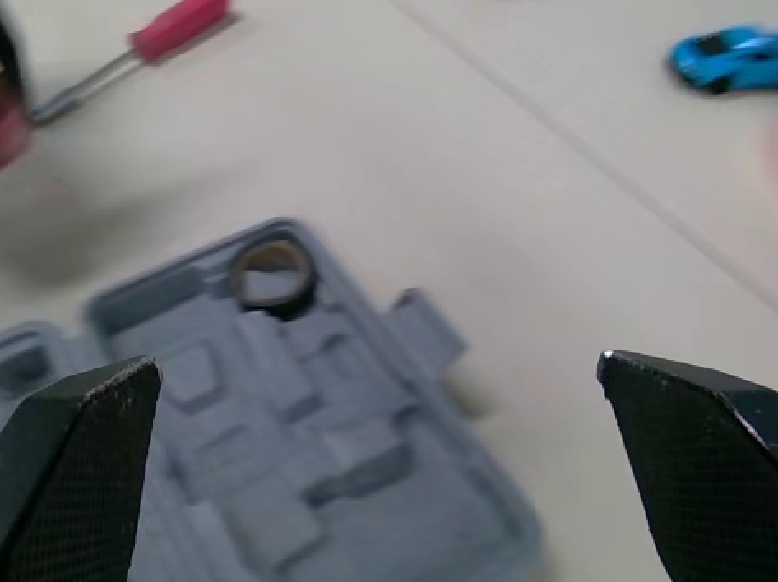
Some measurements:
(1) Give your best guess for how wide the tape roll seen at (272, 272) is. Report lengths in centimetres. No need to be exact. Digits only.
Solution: 4
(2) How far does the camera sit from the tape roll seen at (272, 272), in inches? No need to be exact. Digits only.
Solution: 13
